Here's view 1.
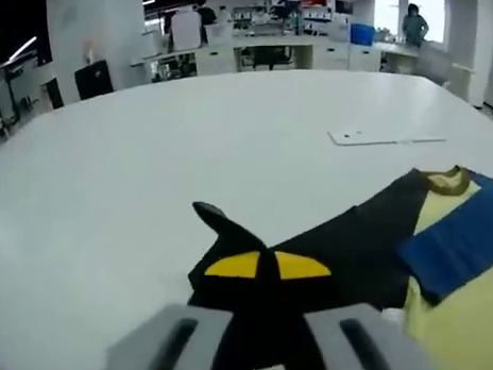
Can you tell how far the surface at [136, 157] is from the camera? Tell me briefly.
About 15.9 inches.
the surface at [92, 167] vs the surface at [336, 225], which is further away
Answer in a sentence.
The surface at [92, 167] is the more distant one.
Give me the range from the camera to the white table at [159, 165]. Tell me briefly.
14.8 inches.
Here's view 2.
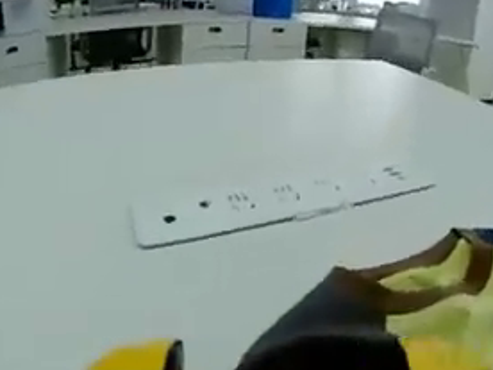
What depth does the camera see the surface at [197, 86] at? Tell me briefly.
25.7 inches, roughly.
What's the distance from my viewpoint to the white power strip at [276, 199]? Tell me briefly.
13.0 inches from the camera.
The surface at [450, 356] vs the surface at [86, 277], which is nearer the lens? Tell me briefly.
The surface at [450, 356], I think.
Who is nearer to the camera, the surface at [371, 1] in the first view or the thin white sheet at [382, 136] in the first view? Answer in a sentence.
The thin white sheet at [382, 136] in the first view is closer to the camera.
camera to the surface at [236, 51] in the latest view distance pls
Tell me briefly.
Roughly 85.0 inches from the viewpoint.
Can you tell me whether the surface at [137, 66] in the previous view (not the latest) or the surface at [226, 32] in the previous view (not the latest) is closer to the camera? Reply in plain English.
The surface at [226, 32] in the previous view (not the latest), it seems.
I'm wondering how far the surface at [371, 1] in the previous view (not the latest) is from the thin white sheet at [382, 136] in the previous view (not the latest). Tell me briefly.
~268.0 inches
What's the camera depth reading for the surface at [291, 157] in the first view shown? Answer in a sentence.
The depth is 14.2 inches.
